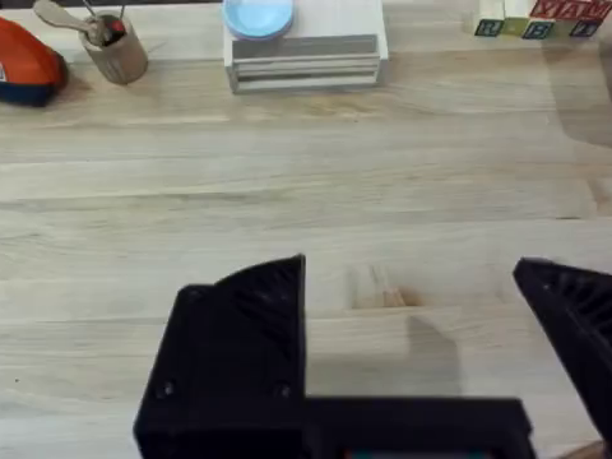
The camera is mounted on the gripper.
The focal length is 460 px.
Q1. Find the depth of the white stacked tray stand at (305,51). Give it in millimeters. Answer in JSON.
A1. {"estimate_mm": 541}

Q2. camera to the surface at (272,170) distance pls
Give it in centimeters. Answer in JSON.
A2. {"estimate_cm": 53.8}

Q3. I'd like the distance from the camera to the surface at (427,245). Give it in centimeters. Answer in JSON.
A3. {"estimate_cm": 50.6}

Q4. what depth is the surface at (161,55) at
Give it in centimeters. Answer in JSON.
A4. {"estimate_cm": 59.3}

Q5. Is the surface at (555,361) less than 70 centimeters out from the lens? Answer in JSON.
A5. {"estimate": true}

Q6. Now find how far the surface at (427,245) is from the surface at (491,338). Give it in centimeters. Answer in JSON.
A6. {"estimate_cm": 11.5}

